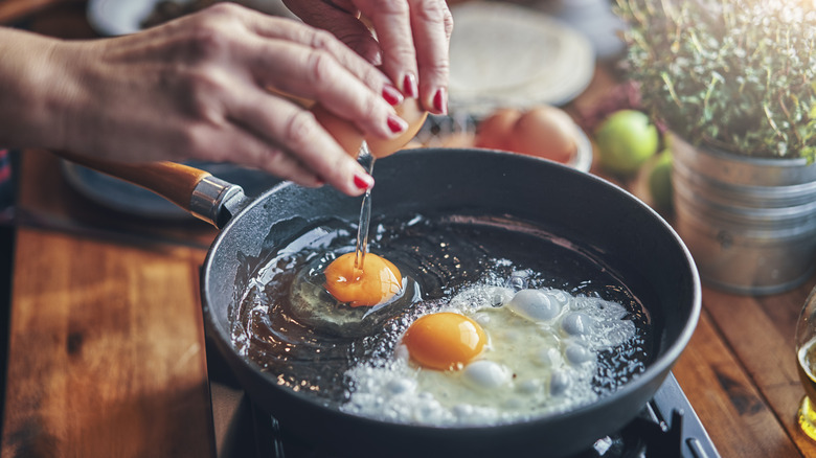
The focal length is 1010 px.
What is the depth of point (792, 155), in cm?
60.4
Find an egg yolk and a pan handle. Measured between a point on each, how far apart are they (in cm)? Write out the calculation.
Egg yolk: at (444, 341), depth ≈ 49.3 cm
Pan handle: at (176, 186), depth ≈ 52.9 cm
Gap in the image plane ≈ 15.9 cm
Depth gap = 52.9 − 49.3 = 3.6 cm
Total distance = √(gap in the image plane² + depth gap²) = √(15.9² + 3.6²) = 16.3 cm
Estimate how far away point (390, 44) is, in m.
0.471
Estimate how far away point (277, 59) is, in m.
0.415
